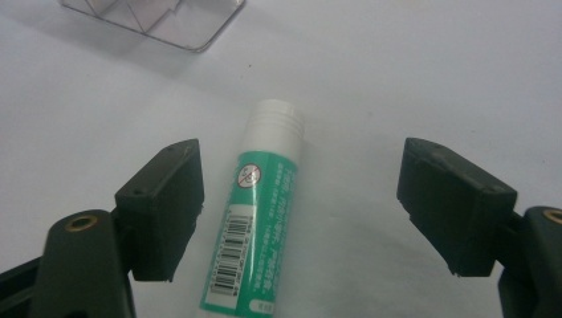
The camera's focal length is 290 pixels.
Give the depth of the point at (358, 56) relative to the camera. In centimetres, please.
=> Around 16.6 centimetres.
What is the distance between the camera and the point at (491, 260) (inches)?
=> The camera is 2.8 inches from the point at (491, 260).
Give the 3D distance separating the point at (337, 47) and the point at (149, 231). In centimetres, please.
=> Around 14.7 centimetres, point to point.
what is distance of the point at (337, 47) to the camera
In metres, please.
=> About 0.171 metres from the camera.
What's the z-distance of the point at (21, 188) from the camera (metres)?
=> About 0.137 metres from the camera.
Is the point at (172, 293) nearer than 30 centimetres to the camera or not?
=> yes
